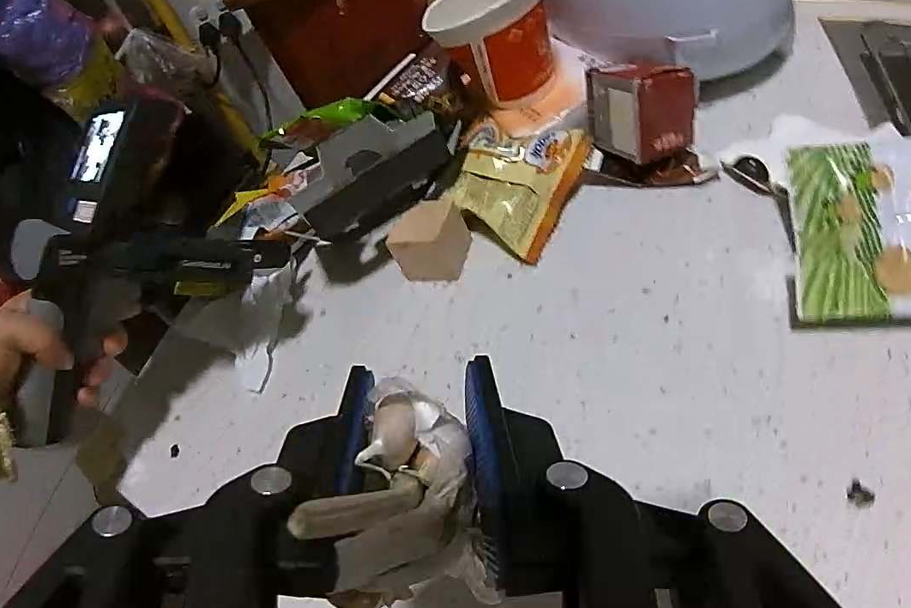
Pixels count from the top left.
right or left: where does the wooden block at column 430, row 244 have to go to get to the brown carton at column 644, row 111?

Right

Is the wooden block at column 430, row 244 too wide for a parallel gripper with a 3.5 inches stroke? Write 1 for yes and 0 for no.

0

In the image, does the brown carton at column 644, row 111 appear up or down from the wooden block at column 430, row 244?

Up

